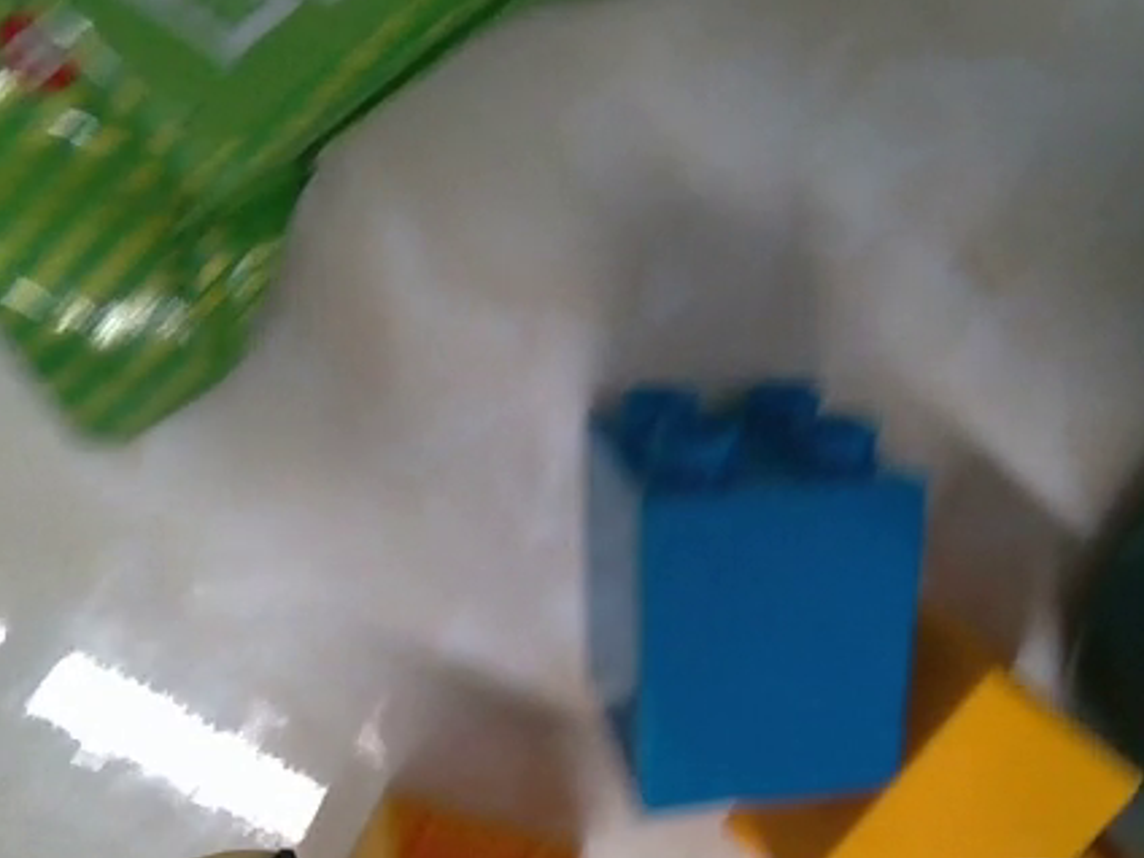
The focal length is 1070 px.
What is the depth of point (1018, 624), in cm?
16.3
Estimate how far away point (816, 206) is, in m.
0.132
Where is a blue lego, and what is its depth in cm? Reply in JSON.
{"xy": [751, 538], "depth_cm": 11.1}
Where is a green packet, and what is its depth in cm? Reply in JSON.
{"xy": [84, 68], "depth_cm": 9.5}
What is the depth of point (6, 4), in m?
0.093
